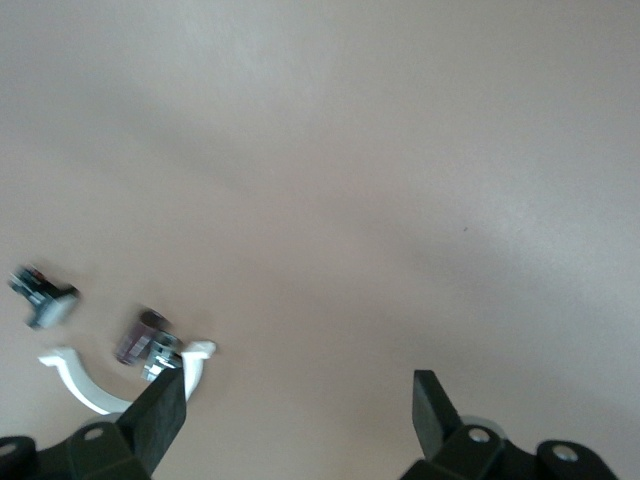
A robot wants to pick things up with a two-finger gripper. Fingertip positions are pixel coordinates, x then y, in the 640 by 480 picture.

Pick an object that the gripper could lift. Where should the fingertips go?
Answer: [[9, 275], [71, 313]]

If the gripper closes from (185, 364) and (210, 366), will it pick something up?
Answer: Yes

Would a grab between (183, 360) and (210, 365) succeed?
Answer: Yes

